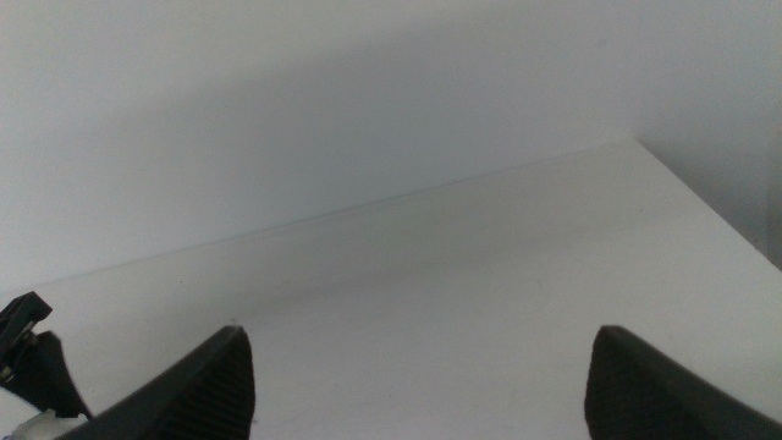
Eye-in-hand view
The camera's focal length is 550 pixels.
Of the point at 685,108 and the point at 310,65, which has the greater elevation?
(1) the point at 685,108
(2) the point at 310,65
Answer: 2
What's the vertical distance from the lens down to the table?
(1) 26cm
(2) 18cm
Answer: 1
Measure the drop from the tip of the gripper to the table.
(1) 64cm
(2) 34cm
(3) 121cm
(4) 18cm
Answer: 4
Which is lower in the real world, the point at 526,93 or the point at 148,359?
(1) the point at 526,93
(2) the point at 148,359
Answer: 2
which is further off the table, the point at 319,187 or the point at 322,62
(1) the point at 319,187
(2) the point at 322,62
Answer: 2
